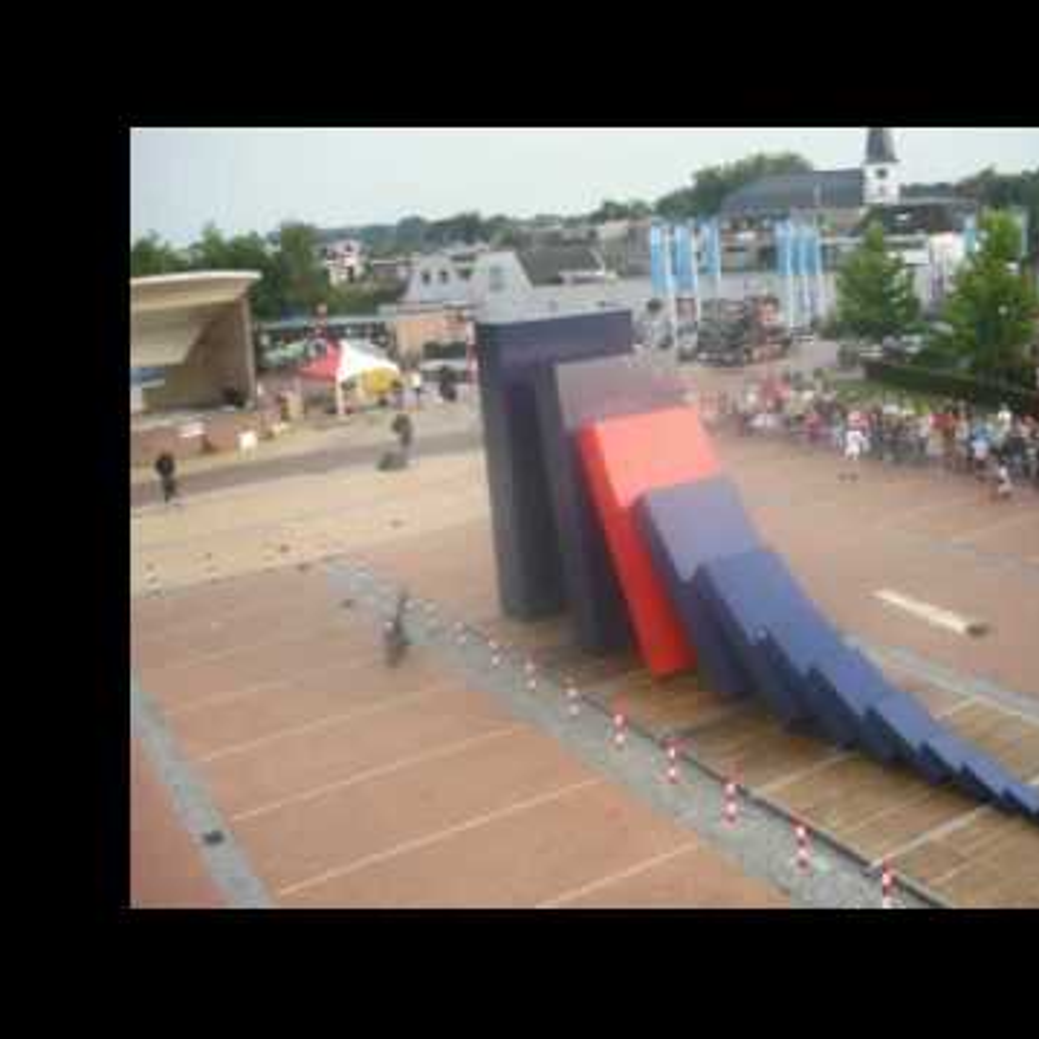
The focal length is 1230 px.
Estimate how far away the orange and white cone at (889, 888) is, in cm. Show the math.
Edge pixels: (888, 868), (887, 908)
Physical span ≈ 34.6 cm
Span in pixels = √((888 - 887)² + (908 - 868)²) = 40 px
Distance from the camera = focal length · physical span / span in pixels = 1230 · 34.6 / 40 = 1064.0 cm
